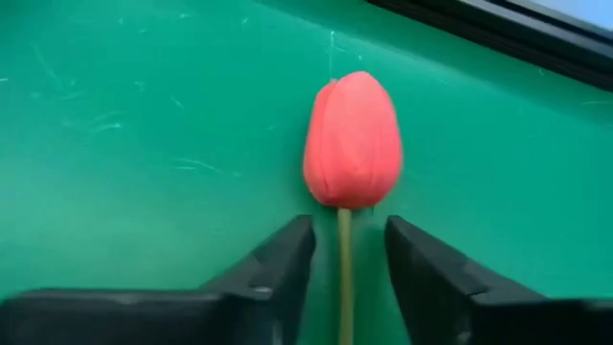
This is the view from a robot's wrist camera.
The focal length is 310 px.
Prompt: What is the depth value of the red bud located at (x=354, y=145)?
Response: Around 9.1 cm.

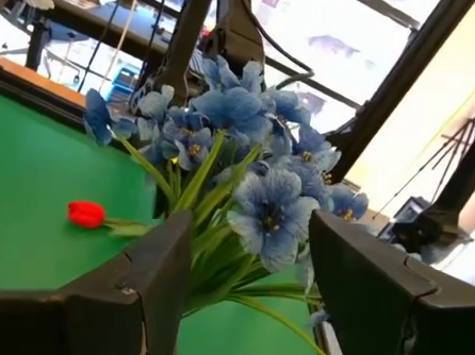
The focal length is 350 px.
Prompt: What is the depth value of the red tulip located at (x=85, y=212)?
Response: Around 48.3 cm.

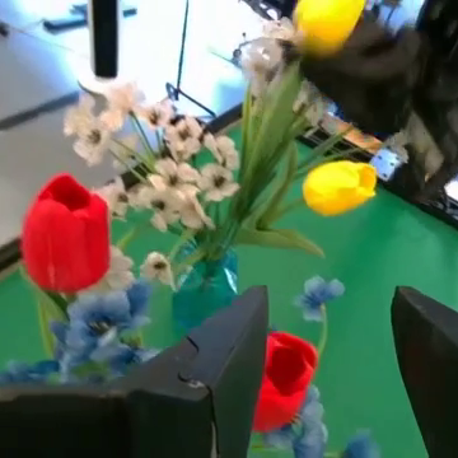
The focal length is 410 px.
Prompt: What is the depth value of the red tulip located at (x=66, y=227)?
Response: Around 15.7 cm.

